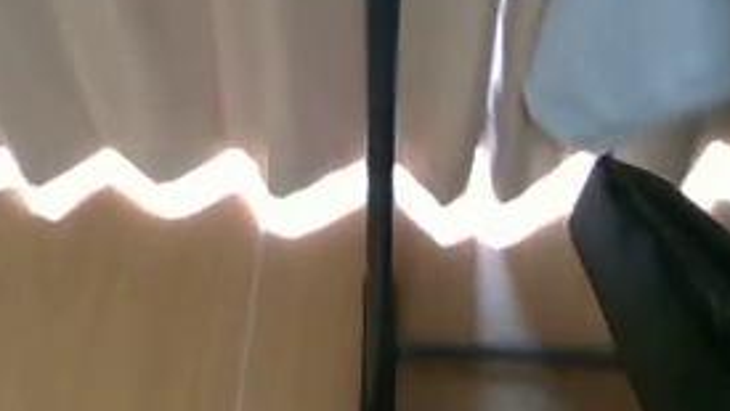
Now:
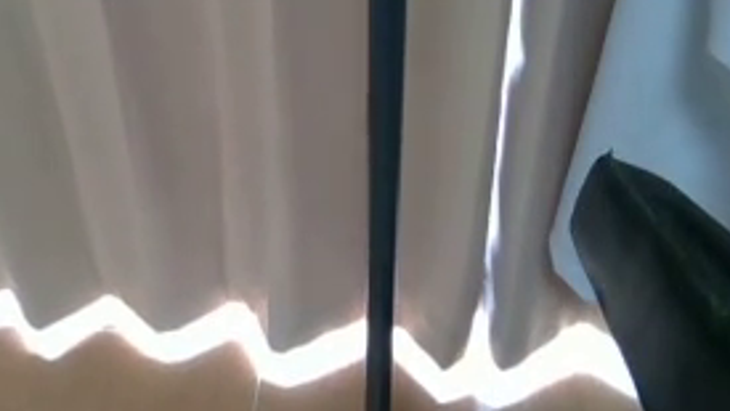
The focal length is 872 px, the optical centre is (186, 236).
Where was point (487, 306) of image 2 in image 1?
[488, 145]
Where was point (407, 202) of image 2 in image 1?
[408, 47]
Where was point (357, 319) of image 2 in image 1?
[357, 162]
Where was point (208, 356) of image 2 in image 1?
[210, 210]
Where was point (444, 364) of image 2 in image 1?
[445, 201]
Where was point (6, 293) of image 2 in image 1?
[1, 150]
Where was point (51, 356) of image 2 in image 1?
[54, 217]
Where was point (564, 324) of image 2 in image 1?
[564, 157]
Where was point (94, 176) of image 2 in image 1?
[83, 35]
